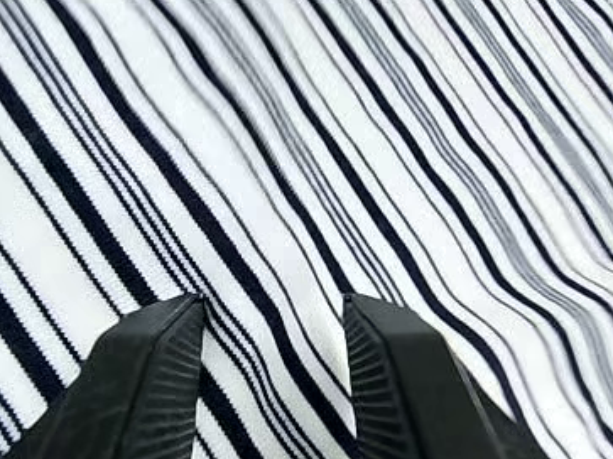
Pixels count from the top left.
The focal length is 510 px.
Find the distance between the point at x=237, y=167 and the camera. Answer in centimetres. 12.7 cm.
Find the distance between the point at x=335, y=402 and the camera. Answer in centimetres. 11.6 cm.
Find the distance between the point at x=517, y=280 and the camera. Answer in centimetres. 14.0 cm.
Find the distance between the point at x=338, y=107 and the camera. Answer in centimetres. 14.1 cm.
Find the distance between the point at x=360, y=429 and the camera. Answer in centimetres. 9.2 cm.
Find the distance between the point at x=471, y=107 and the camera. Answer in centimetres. 15.6 cm.
